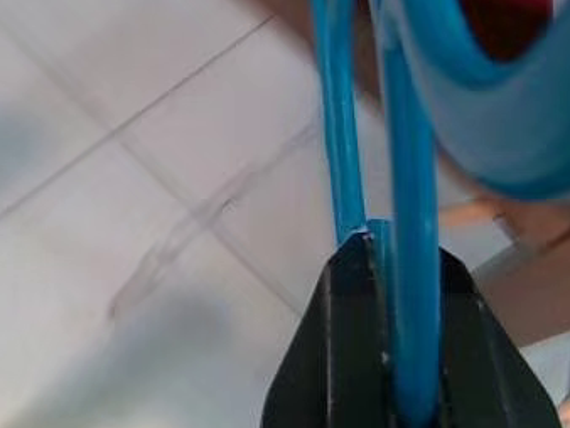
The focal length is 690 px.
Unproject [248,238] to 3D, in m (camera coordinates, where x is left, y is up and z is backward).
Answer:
(0.051, -0.032, -0.978)

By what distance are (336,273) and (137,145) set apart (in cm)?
97.5

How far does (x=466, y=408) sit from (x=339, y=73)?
74 millimetres

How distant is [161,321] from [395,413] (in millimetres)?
869

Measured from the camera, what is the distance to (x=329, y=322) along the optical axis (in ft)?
0.261

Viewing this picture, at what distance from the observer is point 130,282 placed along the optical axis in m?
0.936

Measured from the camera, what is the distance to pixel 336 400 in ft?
0.233

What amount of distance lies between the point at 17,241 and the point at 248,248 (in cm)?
30.8

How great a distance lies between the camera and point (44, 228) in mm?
957

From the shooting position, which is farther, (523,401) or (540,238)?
(540,238)

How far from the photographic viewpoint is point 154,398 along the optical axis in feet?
2.868

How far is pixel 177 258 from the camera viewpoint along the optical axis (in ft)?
3.137

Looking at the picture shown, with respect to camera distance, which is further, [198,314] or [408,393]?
[198,314]

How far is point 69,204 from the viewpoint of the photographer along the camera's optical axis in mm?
976

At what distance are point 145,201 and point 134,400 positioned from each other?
27.4 cm

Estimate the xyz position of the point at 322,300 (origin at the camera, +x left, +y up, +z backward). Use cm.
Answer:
(-0.5, -1.0, -8.4)

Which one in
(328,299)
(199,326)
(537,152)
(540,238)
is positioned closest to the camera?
(537,152)

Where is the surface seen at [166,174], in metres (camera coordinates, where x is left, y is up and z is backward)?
(0.173, 0.060, -1.012)

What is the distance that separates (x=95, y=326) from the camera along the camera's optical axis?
2.969 feet

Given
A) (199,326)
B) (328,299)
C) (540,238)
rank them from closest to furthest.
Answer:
(328,299)
(540,238)
(199,326)

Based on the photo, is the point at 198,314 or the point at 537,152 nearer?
the point at 537,152

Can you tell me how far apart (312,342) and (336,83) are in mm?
63

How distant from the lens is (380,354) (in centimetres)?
7.5
